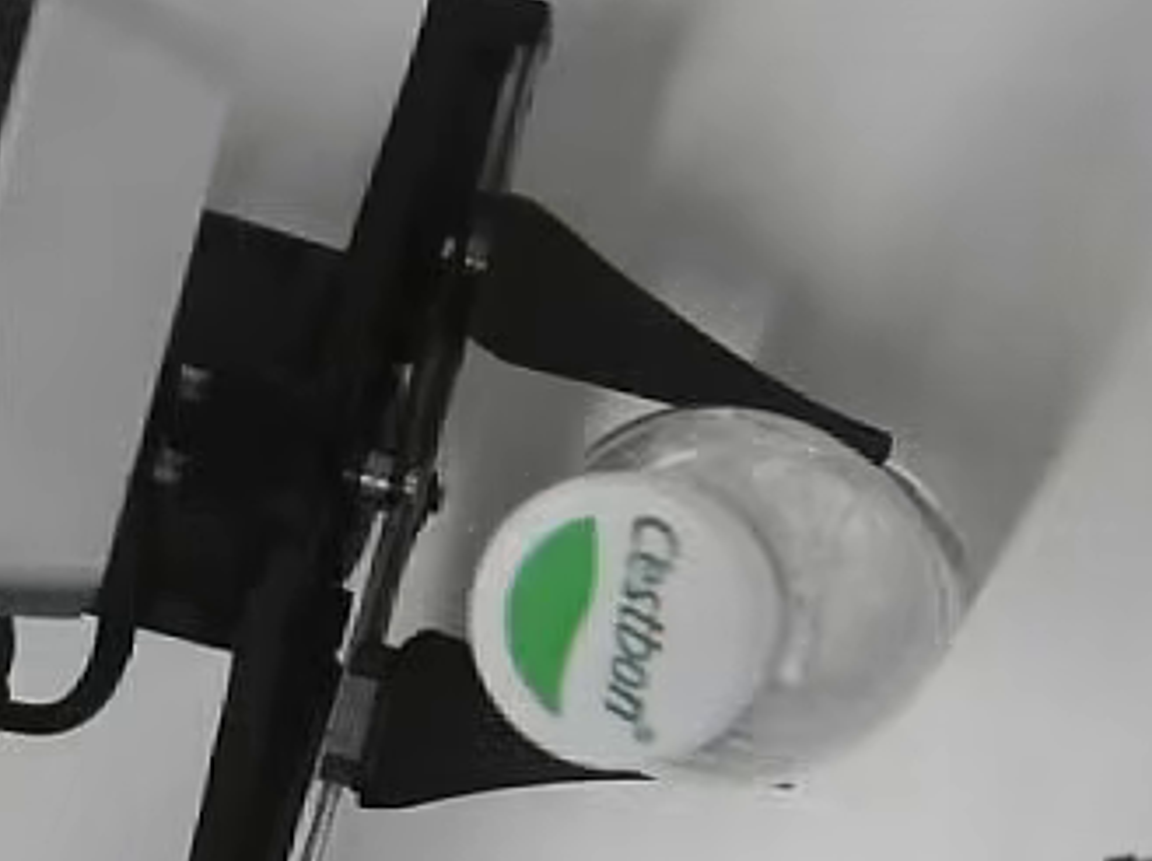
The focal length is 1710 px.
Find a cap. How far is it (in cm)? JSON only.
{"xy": [625, 610], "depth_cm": 18.1}
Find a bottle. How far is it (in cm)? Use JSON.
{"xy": [719, 603], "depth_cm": 18.3}
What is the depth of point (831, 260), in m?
0.348
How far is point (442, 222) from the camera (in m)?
0.270
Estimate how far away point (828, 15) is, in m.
0.345
